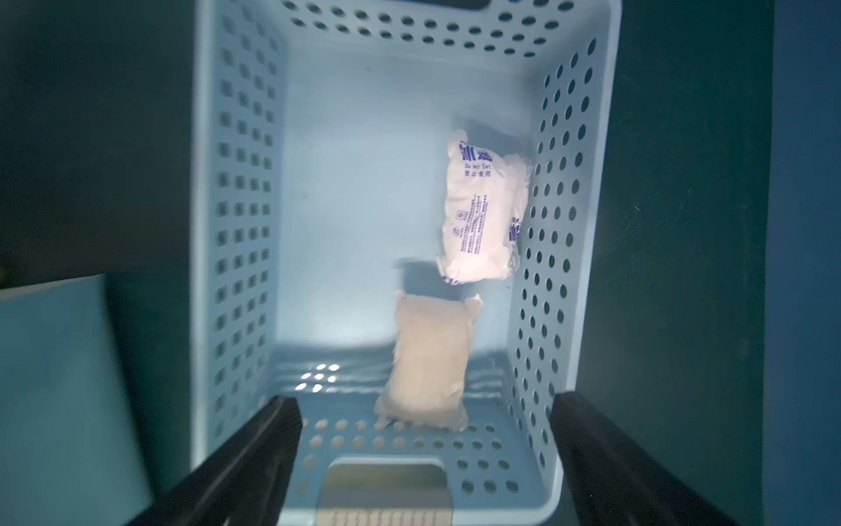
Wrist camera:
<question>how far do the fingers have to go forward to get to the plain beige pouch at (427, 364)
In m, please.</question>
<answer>0.097</answer>
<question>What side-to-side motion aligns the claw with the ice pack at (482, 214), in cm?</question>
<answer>right 4.2</answer>
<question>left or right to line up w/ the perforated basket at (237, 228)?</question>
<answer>left</answer>
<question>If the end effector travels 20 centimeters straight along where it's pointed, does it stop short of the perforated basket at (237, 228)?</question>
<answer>no</answer>
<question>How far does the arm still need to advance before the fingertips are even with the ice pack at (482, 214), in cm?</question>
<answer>13.4</answer>
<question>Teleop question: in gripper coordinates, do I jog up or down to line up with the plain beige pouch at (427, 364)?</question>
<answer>down</answer>
